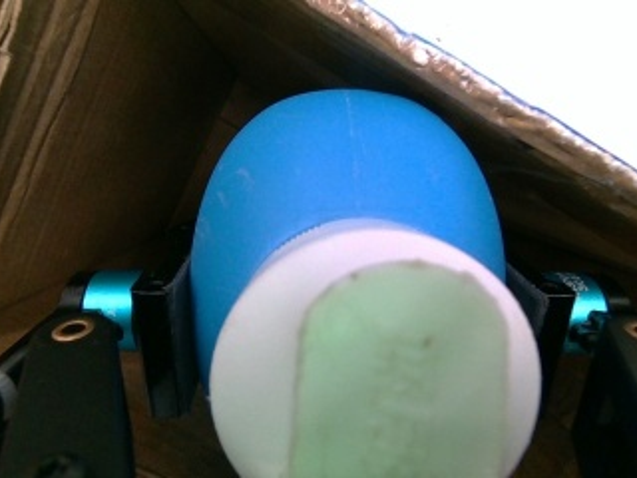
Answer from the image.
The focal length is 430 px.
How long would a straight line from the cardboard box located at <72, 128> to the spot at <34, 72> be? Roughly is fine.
2 cm
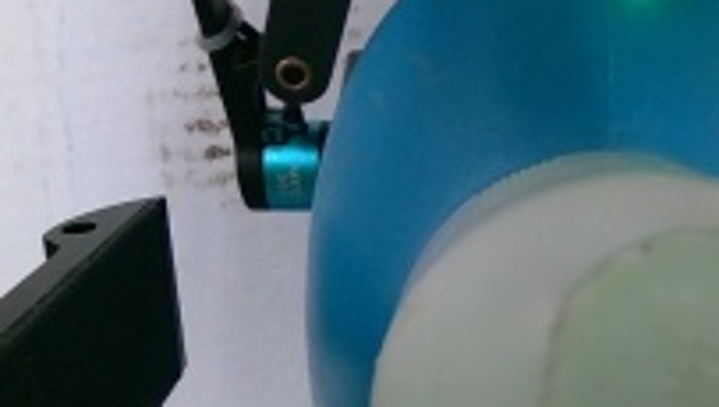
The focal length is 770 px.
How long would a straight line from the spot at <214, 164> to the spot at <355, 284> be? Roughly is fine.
24 cm
